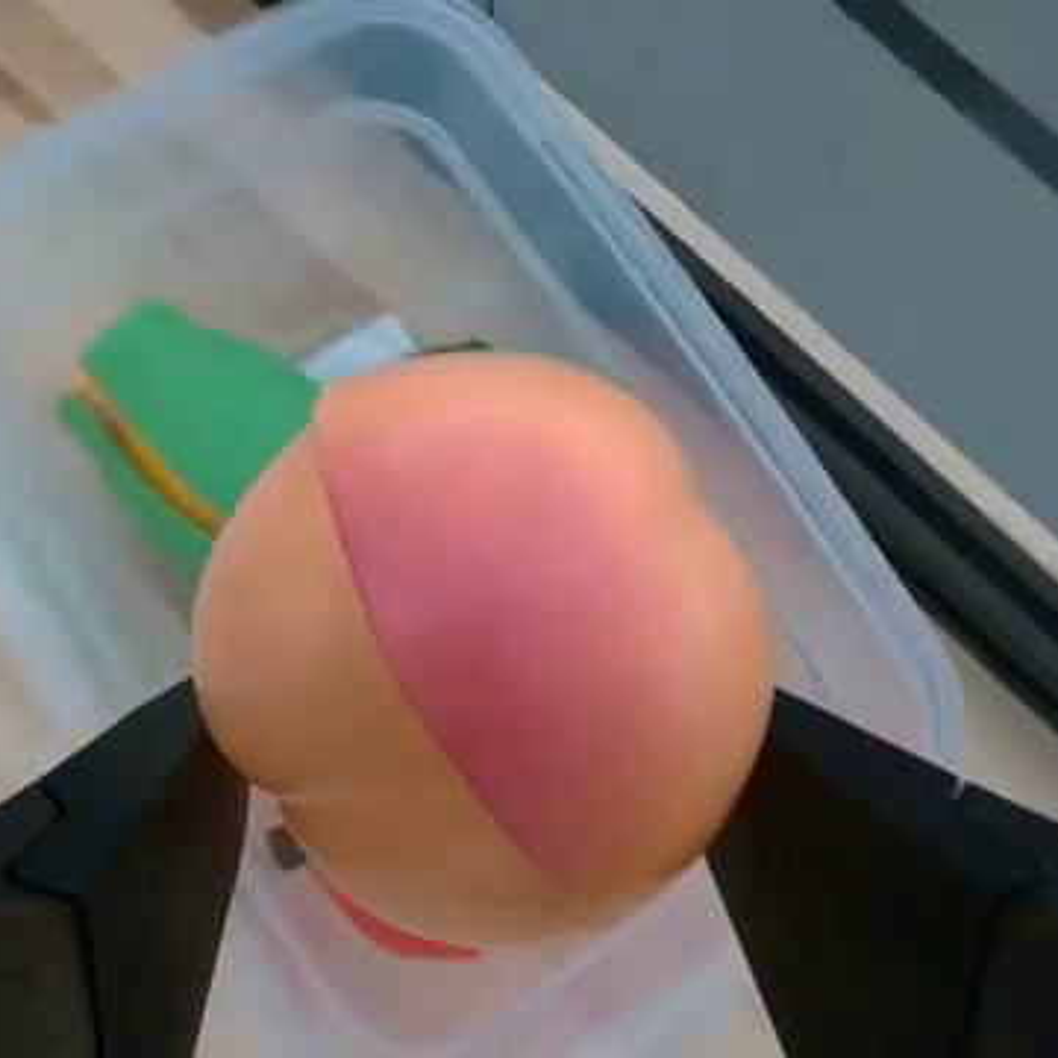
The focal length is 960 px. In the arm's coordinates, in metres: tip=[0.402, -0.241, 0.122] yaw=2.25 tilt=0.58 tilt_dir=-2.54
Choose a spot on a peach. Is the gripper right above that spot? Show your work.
Peach: at (483, 636)
Spot straight below the gripper: (483, 699)
Error right in the picture ~ -0.005 m
Error up in the picture ~ 0.003 m
Picture right, in the arm's axes = (cos(yaw), sin(yaw)) = (cos(2.25), sin(2.25)) = (-0.628, 0.778)
Picture up, in the arm's axes = (-sin(yaw), cos(yaw)) = (-0.778, -0.628)
Move = error right * picture right + error up * picture up = -0.005 * (-0.628, 0.778) + 0.003 * (-0.778, -0.628) = (0.001, -0.006) m
Target = tip + move = (0.402, -0.241) + (0.001, -0.006) = (0.403, -0.247) m
Distance to move = sqrt(0.001**2 + (-0.006)**2) = 0.006 m
Lined up (within 0.02 m)? 0.006 < 0.02, so yes
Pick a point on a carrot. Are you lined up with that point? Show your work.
Carrot: at (189, 433)
Spot straight below the gripper: (483, 699)
Error right in the picture ~ -0.048 m
Error up in the picture ~ 0.057 m
Picture right, in the arm's axes = (cos(yaw), sin(yaw)) = (cos(2.25), sin(2.25)) = (-0.628, 0.778)
Picture up, in the arm's axes = (-sin(yaw), cos(yaw)) = (-0.778, -0.628)
Move = error right * picture right + error up * picture up = -0.048 * (-0.628, 0.778) + 0.057 * (-0.778, -0.628) = (-0.014, -0.073) m
Target = tip + move = (0.402, -0.241) + (-0.014, -0.073) = (0.388, -0.314) m
Distance to move = sqrt((-0.014)**2 + (-0.073)**2) = 0.074 m
Lined up (within 0.02 m)? 0.074 >= 0.02, so no
